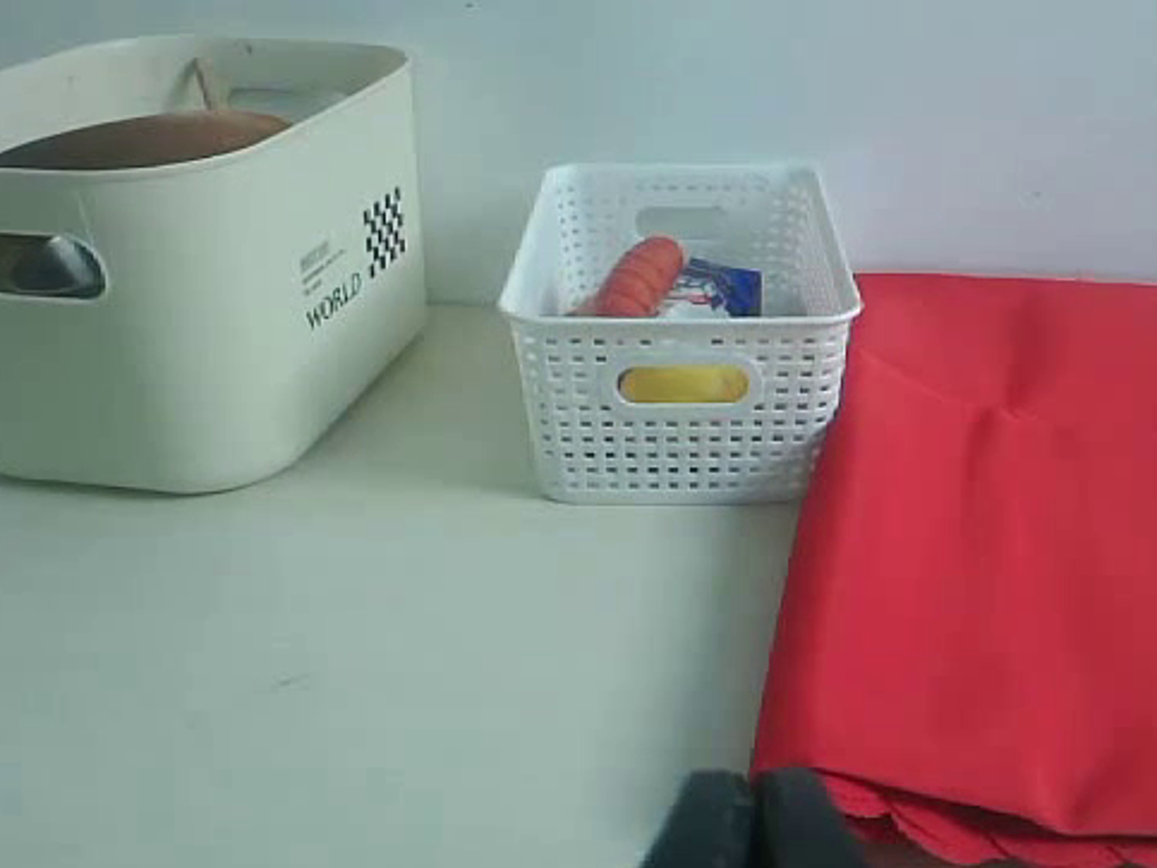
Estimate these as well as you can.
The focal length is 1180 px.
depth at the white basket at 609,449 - 0.496 metres
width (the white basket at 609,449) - 0.131 metres
